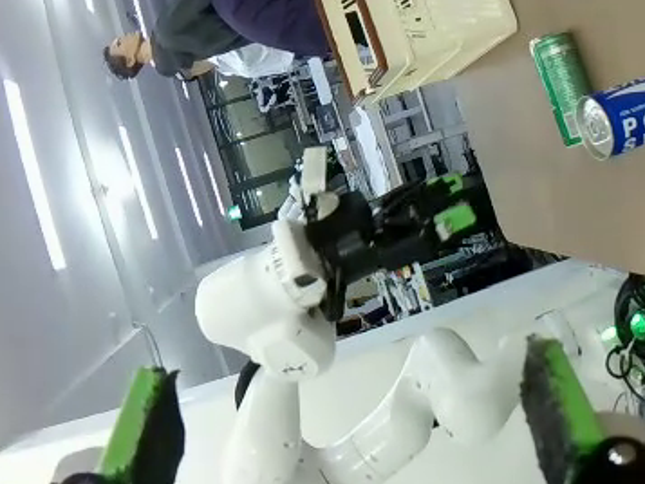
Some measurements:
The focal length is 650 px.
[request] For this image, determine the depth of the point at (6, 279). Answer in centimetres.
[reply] Approximately 262 cm
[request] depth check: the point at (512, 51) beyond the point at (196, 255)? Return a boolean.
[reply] False
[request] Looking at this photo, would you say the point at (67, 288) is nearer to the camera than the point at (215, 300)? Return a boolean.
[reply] False
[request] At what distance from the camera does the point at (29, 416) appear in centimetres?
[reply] Approximately 245 cm
